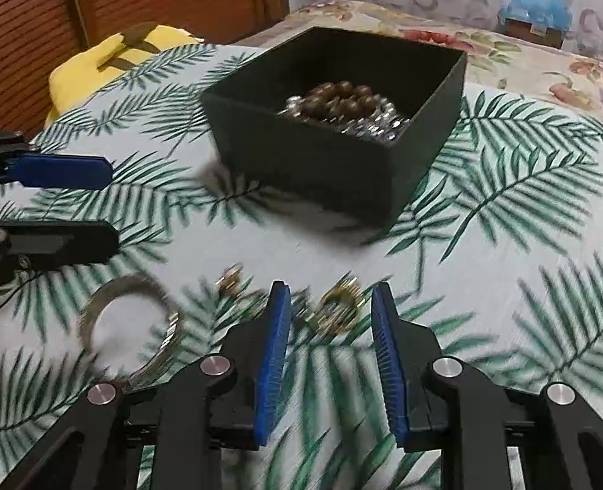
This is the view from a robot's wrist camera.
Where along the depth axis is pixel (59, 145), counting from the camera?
12.5 in
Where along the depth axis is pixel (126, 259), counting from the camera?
8.2 in
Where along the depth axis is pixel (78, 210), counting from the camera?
9.6 in
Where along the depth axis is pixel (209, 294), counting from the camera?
7.3 in
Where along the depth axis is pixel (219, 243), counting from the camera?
8.1 in
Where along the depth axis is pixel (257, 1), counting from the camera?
47.3 in
